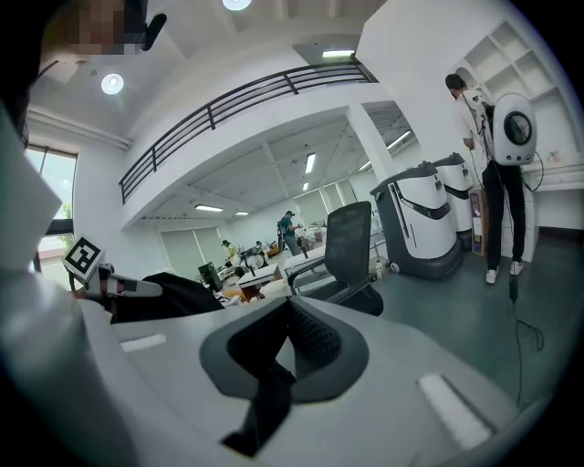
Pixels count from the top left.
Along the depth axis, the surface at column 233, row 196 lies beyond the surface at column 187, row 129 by 2.33 m.
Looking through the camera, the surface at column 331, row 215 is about 1.03 m away.
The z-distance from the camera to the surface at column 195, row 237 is 4.57 m.
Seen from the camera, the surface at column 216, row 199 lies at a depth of 3.79 m.
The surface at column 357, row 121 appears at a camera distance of 1.69 m.
